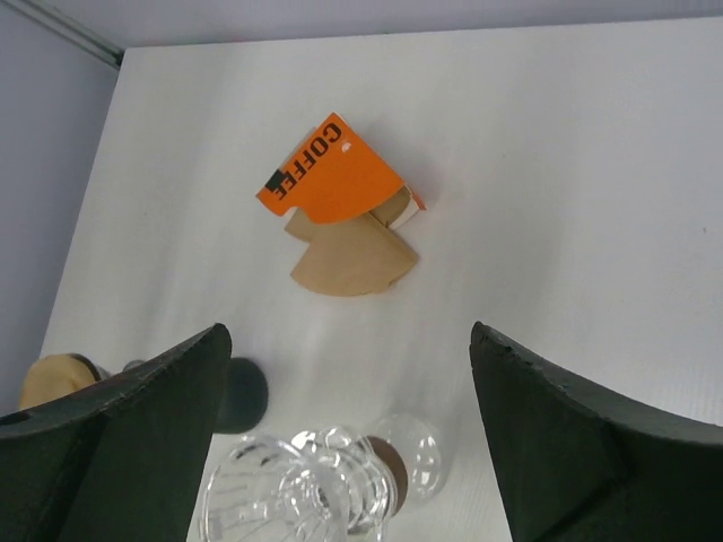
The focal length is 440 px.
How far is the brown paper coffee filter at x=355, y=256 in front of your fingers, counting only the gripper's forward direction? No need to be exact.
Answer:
24 centimetres
